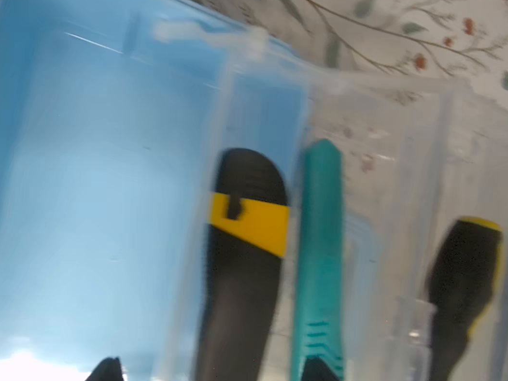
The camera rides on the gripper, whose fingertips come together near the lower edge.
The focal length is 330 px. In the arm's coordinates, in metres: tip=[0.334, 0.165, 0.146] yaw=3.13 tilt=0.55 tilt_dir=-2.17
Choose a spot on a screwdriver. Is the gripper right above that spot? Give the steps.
Screwdriver: at (467, 265)
Where the gripper would land: (146, 267)
Offset right in the image: about 0.126 m
Offset up in the image: about 0.018 m
Image right, in the arm's axes = (cos(yaw), sin(yaw)) = (cos(3.13), sin(3.13)) = (-1.000, 0.012)
Image up, in the arm's axes = (-sin(yaw), cos(yaw)) = (-0.012, -1.000)
Move = offset right * image right + offset up * image up = 0.126 * (-1.000, 0.012) + 0.018 * (-0.012, -1.000) = (-0.126, -0.016) m
Target = tip + move = (0.334, 0.165) + (-0.126, -0.016) = (0.208, 0.149) m
Distance to move = sqrt((-0.126)^2 + (-0.016)^2) = 0.127 m
Lined up (within 0.02 m)? 0.127 >= 0.02, so no
